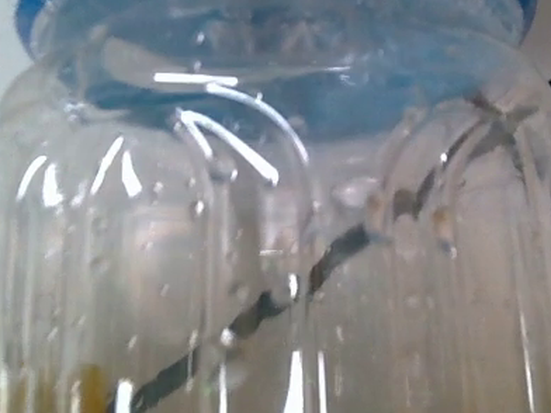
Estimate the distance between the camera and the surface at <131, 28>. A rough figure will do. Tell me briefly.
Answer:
Roughly 3 inches.
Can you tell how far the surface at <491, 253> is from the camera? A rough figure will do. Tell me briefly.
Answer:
Depth: 4 inches.
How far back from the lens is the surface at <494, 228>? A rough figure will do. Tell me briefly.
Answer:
4 inches from the camera.
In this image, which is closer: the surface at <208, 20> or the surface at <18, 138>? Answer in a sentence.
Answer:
I'd say the surface at <208, 20>.
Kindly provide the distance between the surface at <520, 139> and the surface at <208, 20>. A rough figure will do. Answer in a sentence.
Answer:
They're about 2 inches apart.
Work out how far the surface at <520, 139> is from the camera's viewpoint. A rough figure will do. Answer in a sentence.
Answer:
It's roughly 4 inches from the lens.
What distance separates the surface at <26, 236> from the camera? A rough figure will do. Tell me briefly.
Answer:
Around 4 inches.
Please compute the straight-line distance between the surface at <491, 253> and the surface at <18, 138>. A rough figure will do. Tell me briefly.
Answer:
Estimated: 3 inches.
